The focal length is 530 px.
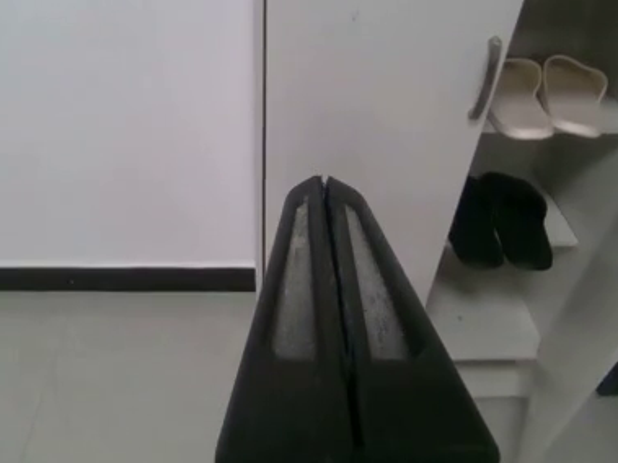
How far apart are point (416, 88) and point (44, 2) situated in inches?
19.91

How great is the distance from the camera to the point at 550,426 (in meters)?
0.909

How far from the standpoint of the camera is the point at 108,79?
75.4 centimetres

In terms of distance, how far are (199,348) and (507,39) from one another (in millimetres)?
739

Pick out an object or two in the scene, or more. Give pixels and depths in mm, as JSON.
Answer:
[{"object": "cabinet", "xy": [388, 114], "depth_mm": 528}]

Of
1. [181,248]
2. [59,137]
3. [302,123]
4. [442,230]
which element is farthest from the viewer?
[181,248]

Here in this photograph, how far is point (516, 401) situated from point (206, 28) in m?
0.808

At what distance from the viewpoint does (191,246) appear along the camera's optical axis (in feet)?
3.277

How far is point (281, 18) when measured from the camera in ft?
1.463

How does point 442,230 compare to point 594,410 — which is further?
point 594,410

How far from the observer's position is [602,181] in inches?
28.79

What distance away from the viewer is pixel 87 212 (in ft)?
3.032

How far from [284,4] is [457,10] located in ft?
0.492

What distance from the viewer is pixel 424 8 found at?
0.458 meters

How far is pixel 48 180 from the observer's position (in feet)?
2.856

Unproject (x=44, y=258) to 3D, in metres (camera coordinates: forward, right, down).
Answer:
(0.992, -0.503, 0.051)

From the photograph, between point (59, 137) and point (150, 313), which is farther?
point (150, 313)

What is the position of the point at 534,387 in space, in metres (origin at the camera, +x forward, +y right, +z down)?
(0.935, 0.381, 0.264)
